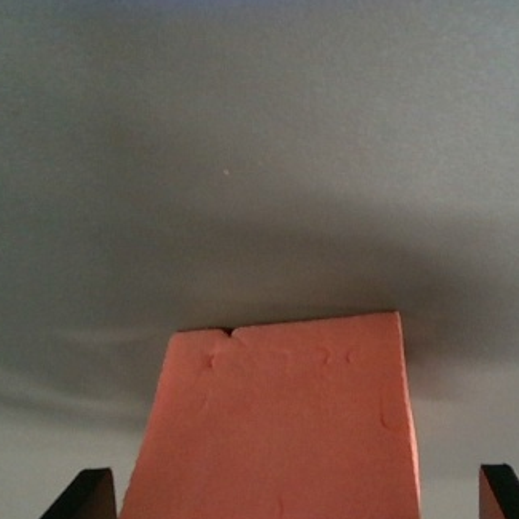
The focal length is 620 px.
> how much to nudge the hand left or right for the orange block
I need it in mm.
3 mm to the left
